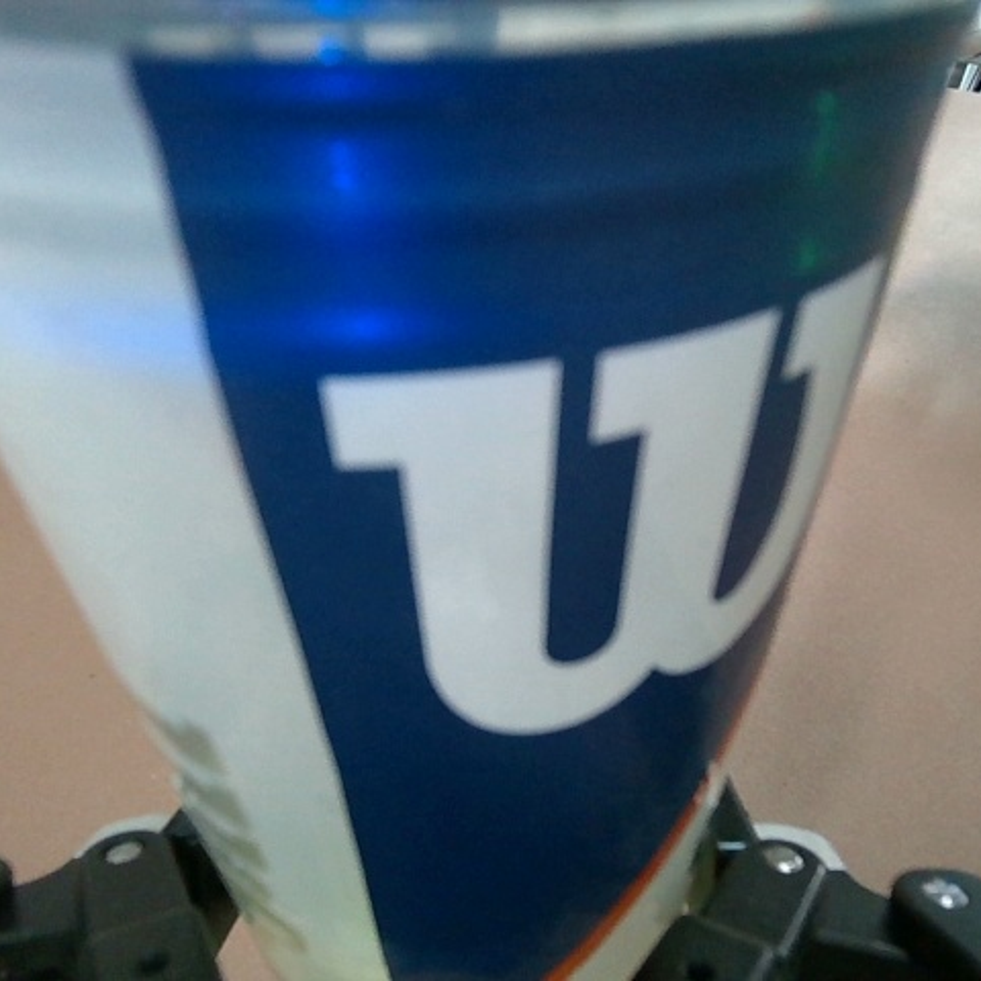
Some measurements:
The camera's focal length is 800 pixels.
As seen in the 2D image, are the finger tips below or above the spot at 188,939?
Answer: In the 2D image, the finger tips are above the spot at 188,939.
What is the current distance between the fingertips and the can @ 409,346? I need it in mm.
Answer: The can @ 409,346 is 127 millimeters away.
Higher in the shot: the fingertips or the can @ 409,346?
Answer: The can @ 409,346 is higher in the shot.
